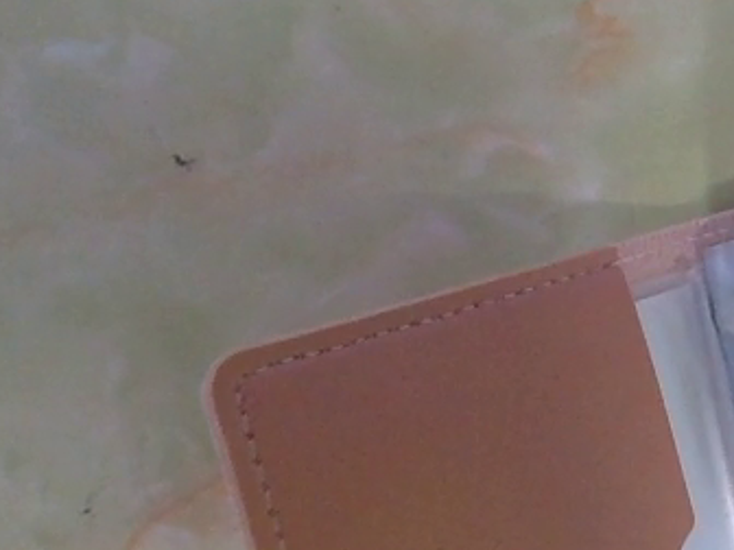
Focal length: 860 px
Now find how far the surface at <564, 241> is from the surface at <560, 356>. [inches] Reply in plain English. The surface at <560, 356> and the surface at <564, 241> are 0.8 inches apart.
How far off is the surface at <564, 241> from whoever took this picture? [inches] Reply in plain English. As far as I can tell, the surface at <564, 241> is 5.1 inches from the camera.
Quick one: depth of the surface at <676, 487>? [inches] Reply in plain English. The surface at <676, 487> lies at roughly 4.8 inches from the camera.
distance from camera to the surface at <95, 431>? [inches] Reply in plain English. The camera is separated from the surface at <95, 431> by 5.2 inches.
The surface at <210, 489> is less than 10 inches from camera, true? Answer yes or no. yes
